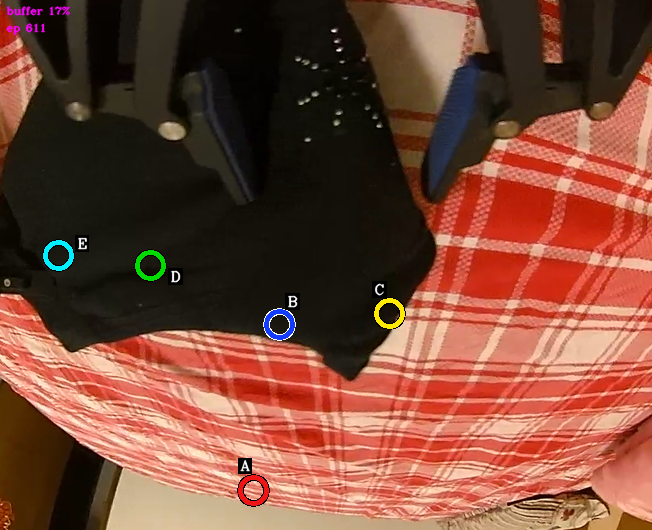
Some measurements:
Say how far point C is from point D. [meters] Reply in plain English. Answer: The distance separating point C and point D is roughly 0.113 metres.
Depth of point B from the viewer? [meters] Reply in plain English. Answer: From the viewpoint of this photo, point B is 0.132 metres away.
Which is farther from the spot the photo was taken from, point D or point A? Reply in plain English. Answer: Comparing point D with point A, the object at greater depth is point A.
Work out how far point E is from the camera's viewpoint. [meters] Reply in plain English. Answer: Point E lies at roughly 0.159 metres from the camera.
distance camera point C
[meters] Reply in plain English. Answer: Looking through the camera, point C is about 0.116 metres away.
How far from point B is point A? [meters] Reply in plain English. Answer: The estimated distance from point B to point A is 0.903 metres.
